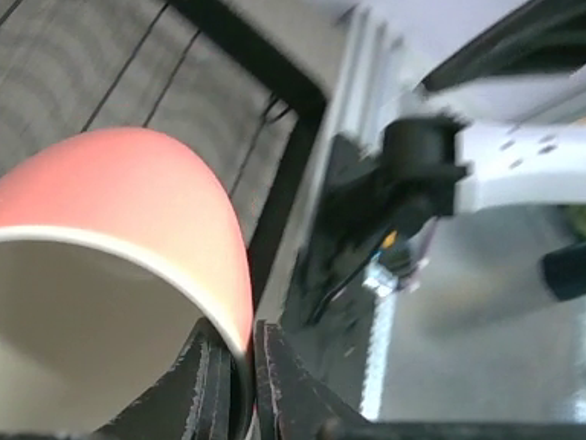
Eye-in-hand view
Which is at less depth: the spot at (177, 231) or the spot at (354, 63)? The spot at (177, 231)
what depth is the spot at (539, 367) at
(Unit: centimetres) 74.9 cm
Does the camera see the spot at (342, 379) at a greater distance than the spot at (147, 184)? Yes
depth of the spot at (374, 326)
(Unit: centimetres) 59.1 cm
